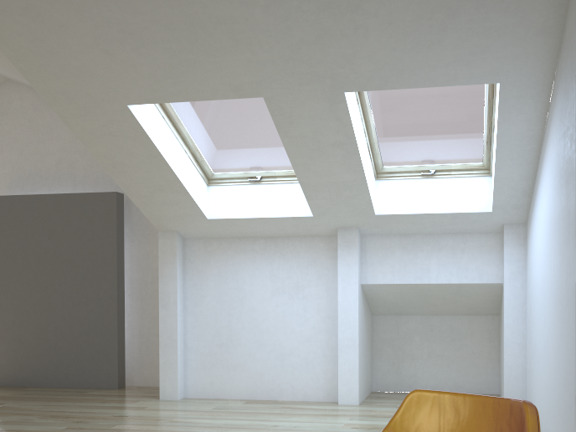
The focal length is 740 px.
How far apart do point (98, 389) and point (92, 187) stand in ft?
7.83

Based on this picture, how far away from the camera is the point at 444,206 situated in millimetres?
6770

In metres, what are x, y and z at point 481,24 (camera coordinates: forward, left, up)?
(4.60, -1.17, 1.14)

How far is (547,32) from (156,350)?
5.74 m

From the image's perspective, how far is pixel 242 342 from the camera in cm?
750

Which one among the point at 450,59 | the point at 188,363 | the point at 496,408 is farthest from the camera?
the point at 188,363

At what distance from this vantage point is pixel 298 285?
292 inches

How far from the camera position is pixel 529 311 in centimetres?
644

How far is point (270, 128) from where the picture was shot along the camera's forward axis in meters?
6.51

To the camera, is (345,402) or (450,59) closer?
(450,59)

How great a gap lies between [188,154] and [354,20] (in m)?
2.61

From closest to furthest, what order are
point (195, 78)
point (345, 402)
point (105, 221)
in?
point (195, 78), point (345, 402), point (105, 221)

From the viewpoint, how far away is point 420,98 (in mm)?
5939

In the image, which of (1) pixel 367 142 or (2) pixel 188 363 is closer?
(1) pixel 367 142

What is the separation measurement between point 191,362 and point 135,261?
1.71m

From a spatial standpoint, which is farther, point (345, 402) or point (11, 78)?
point (11, 78)

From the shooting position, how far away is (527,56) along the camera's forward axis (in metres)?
4.81

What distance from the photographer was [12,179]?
30.4 feet

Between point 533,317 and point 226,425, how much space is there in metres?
2.71

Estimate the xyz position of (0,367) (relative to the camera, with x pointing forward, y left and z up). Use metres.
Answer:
(8.72, 3.38, -1.78)

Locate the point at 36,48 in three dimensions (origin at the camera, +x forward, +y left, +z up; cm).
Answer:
(522, 168, 110)

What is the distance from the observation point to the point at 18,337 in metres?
8.70

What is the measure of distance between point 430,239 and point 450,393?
15.0 feet
